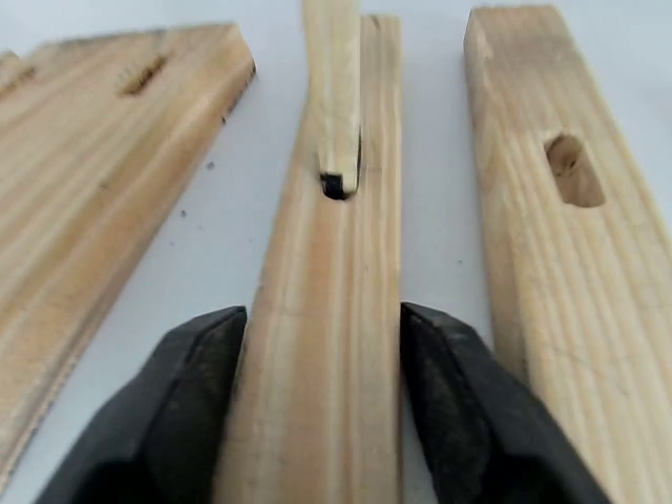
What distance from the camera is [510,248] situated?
0.096 metres

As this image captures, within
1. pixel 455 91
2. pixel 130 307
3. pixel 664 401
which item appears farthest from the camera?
pixel 455 91

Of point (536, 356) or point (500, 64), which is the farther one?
point (500, 64)

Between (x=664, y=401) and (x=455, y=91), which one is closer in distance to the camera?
(x=664, y=401)

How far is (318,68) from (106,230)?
0.314 feet

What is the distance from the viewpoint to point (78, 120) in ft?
0.479

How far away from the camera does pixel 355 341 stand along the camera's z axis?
85 mm

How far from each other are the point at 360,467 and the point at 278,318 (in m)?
0.043

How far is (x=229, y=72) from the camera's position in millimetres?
174

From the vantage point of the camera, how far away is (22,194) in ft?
0.401

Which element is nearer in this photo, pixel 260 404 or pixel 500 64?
pixel 260 404

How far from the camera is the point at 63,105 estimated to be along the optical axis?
15.5 cm

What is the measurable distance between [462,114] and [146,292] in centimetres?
16.5

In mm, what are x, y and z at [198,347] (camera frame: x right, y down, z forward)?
(-30, 15, 72)

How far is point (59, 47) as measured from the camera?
0.194 metres

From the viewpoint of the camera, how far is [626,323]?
0.260 feet

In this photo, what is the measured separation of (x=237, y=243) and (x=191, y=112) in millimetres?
75

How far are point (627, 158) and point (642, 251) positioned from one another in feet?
0.131

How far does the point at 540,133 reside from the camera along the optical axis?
11.5 cm

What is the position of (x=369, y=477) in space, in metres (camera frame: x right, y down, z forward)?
(0.009, 0.044, 0.071)

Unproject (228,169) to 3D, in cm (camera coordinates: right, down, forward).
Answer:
(-5.0, -5.4, 15.7)

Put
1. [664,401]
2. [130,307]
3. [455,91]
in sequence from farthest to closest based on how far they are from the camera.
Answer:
1. [455,91]
2. [130,307]
3. [664,401]

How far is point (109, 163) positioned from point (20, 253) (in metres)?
0.046
